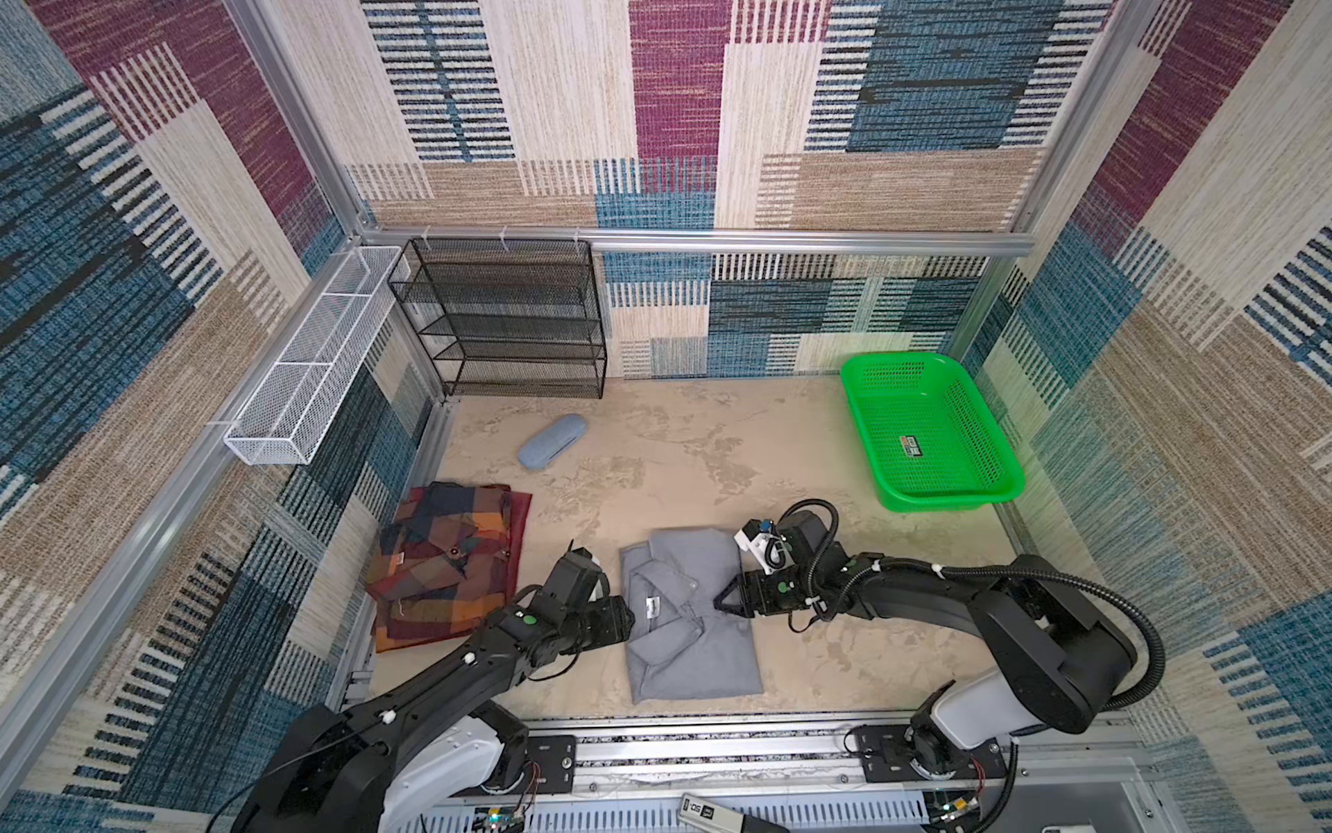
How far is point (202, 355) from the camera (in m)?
0.640
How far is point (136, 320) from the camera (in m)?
0.559
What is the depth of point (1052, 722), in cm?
46.4
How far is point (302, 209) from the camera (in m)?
0.826
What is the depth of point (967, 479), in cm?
105.3
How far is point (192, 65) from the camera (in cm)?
63.3
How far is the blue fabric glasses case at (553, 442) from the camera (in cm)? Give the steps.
Actual size ≈ 17.6 cm
Endpoints: (522, 468), (584, 416)
Size in pixels = sqrt((584 - 522)^2 + (468 - 416)^2) = 81 px
Focal length ≈ 530 px
Distance from the camera = focal length * actual size / size in pixels = 530 * 17.6 / 81 = 115.2 cm
